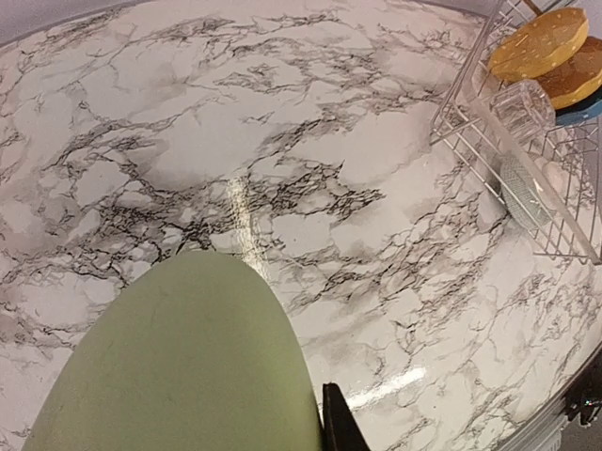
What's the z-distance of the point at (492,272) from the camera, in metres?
0.358 metres
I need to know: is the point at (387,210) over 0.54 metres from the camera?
no
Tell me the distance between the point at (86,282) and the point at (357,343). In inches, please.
10.5 inches
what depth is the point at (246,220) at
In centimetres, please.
29.0 centimetres
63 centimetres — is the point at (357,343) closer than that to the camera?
yes
